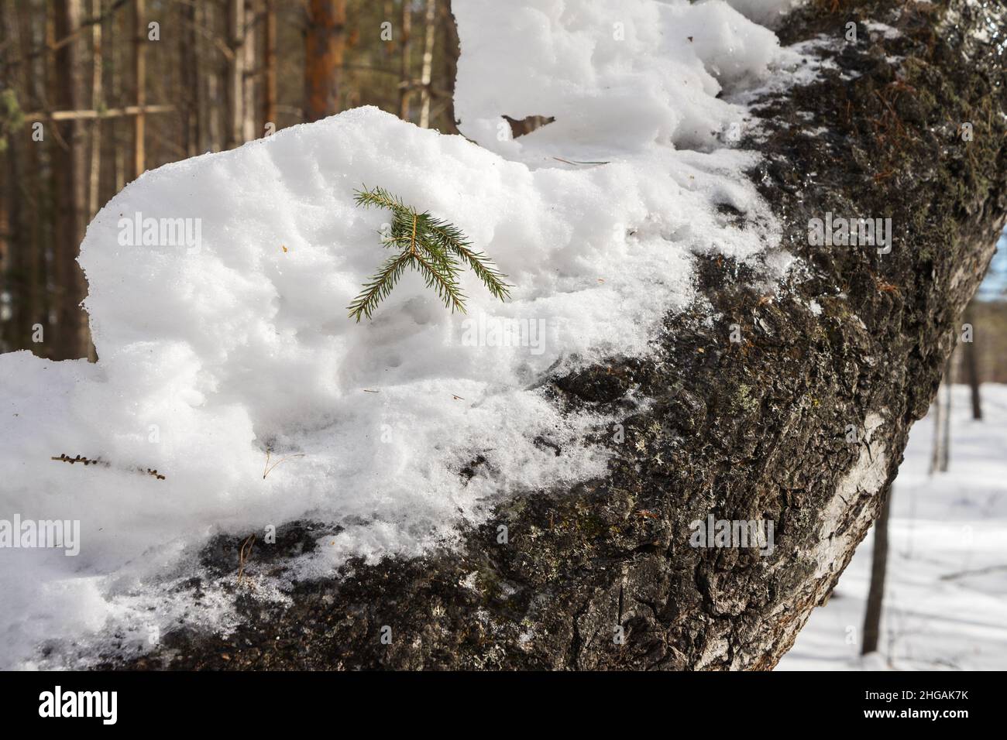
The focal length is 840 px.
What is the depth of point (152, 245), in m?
1.064
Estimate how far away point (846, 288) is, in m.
1.266
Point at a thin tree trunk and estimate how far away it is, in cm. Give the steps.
Location: (876, 581)
Opposite edges: (866, 653), (892, 486)
Size in pixels = sqrt((892 - 866)^2 + (653 - 486)^2) = 169 px
Physical size ≈ 85.0 cm
Distance from the camera = focal length * physical size / size in pixels = 840 * 85.0 / 169 = 422.5 cm
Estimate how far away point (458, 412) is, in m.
1.057
